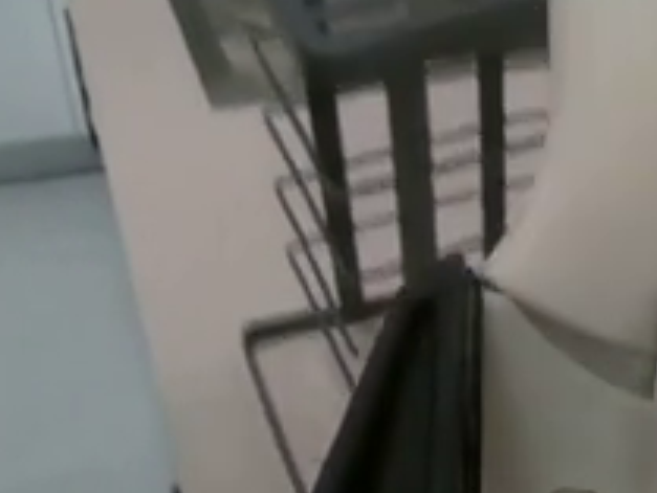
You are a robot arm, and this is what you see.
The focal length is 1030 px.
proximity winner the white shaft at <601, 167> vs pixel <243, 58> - The white shaft at <601, 167>.
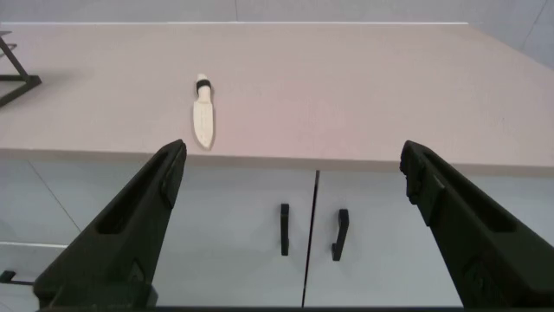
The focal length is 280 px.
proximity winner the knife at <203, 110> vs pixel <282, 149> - Pixel <282, 149>.
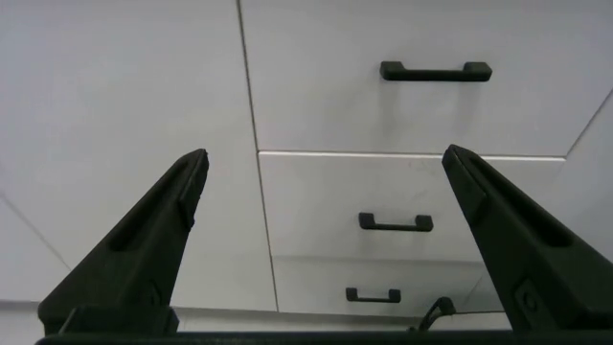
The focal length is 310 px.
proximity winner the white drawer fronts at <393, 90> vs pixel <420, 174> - The white drawer fronts at <393, 90>.
